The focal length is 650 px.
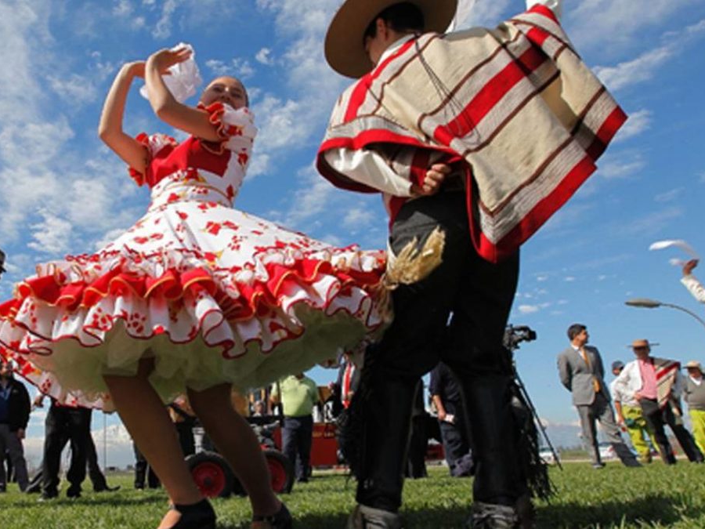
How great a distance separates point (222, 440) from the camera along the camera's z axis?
8.77ft

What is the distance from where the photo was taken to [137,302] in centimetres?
211

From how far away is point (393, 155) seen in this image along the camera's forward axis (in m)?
2.38

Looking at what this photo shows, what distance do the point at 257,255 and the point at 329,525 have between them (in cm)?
134

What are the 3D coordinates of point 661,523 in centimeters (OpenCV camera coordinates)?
(111, 93, 237)

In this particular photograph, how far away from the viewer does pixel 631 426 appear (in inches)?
481

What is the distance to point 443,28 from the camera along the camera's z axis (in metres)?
2.91

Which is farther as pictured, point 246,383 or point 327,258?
point 246,383

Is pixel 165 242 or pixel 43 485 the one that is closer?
pixel 165 242

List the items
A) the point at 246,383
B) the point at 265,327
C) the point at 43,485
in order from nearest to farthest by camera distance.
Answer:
the point at 265,327 → the point at 246,383 → the point at 43,485

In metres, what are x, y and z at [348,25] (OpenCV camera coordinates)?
(-0.02, -1.02, 2.79)

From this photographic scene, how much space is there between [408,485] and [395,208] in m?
4.82

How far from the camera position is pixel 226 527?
115 inches

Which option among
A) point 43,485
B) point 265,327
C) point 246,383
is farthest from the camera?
point 43,485

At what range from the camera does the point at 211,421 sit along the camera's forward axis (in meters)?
2.68

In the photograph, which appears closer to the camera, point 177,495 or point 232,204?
point 177,495

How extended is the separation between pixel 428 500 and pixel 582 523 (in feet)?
5.79

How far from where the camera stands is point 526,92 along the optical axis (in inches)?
91.8

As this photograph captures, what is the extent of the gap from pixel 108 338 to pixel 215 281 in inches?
15.9

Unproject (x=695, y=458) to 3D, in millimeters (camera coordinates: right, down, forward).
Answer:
(5688, 3224, 10914)

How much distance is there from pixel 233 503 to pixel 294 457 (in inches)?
175

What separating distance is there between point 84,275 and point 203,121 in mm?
1031

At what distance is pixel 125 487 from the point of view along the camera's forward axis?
10.5 meters
